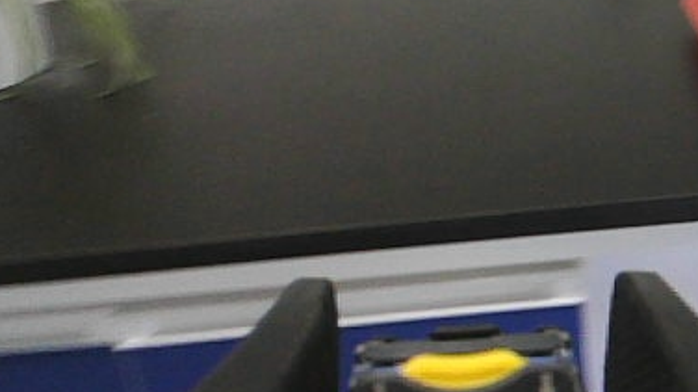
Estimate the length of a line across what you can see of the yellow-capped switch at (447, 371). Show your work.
Actual span ~ 1.5 cm
Endpoints: (405, 375), (524, 366)
Apparent span = sqrt((524 - 405)**2 + (375 - 366)**2) = 119 px
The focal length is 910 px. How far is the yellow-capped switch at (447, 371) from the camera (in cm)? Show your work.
Depth = focal length * actual span / apparent span = 910 * 1.5 / 119 = 11.5 cm
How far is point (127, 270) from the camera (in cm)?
73.9
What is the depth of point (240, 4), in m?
1.297
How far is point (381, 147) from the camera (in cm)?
82.7
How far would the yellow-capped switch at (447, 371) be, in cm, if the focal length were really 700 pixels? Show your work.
Depth = focal length * actual span / apparent span = 700 * 1.5 / 119 = 8.8 cm
